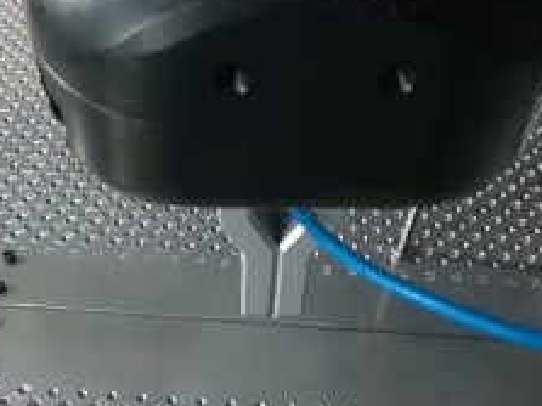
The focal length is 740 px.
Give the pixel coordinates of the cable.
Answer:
(487, 324)

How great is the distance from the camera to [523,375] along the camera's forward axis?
1.707 feet

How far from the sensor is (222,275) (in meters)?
0.562

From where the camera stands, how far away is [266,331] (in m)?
0.528

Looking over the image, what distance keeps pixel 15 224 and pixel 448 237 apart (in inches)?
13.77

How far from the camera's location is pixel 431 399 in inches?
19.68

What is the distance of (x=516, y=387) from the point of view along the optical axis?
0.513 metres

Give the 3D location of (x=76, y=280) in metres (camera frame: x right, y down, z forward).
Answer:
(-0.147, 0.059, 0.548)

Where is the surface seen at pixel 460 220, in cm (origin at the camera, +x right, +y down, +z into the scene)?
(15.6, 1.5, 62.4)

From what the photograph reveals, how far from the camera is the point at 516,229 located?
62.1 centimetres

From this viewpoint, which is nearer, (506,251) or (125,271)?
(125,271)

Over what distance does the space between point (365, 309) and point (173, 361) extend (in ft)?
0.487

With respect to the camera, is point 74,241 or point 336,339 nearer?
point 336,339

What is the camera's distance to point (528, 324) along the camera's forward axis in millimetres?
547

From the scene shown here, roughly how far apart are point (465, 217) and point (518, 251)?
51 mm

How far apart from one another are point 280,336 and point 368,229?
0.433ft

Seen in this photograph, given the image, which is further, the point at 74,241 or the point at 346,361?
the point at 74,241

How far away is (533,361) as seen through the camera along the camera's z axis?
53.0cm
